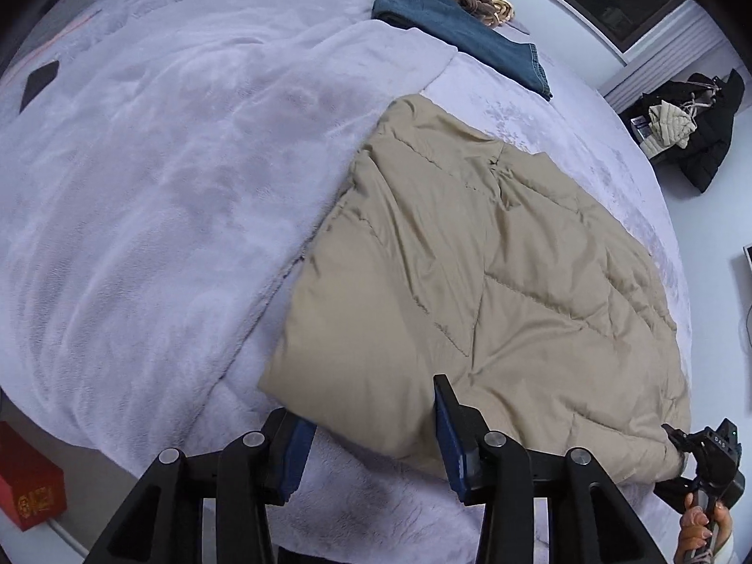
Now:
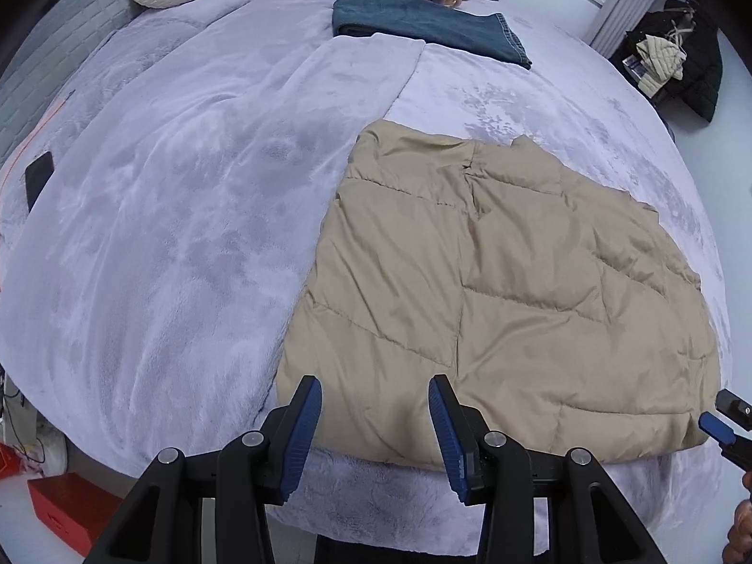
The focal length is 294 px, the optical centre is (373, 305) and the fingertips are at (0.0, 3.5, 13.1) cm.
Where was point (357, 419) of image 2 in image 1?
[367, 396]
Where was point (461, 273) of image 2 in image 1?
[485, 259]
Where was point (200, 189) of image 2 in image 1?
[203, 120]
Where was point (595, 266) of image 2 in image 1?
[605, 284]
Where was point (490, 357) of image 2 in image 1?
[506, 353]
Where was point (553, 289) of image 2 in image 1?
[571, 295]
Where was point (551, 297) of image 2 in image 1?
[568, 303]
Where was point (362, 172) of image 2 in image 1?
[397, 132]
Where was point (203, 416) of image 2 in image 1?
[147, 373]
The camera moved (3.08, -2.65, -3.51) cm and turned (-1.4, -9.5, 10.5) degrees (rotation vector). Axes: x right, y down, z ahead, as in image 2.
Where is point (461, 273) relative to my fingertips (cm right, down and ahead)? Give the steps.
Same point in image 1: (485, 259)
Lens distortion: small
Without the rotation = (485, 259) rotated by (1.4, 9.5, -10.5) degrees = (533, 222)
Shift in x = 533 - 461 = 72 px
Pixels from centre = 533 - 373 = 160 px
Depth = (focal length × move right - pixels from centre × move ahead) / shift = (294 × 3.08 - 160 × (-3.51)) / 72 = (905.52 - (-561.6)) / 72 = 1467.12 / 72 = 20.4 cm
Right of the camera ≈ 6.3 cm
Down from the camera ≈ -2.3 cm
From the fingertips = (right, down, depth) - fingertips = (6.3, -2.3, 20.4) - (0.0, 3.5, 13.1) = (6.3, -5.8, 7.3) cm
Between the fingers? no
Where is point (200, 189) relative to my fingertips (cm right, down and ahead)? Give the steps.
Same point in image 1: (203, 120)
Lens distortion: too large to triangulate
Depth by eye ≈ 24.9 cm
Right of the camera ≈ -18.0 cm
Down from the camera ≈ -12.0 cm
From the fingertips = (right, down, depth) - fingertips = (-18.0, -12.0, 24.9) - (0.0, 3.5, 13.1) = (-18.0, -15.5, 11.8) cm
Between the fingers? no
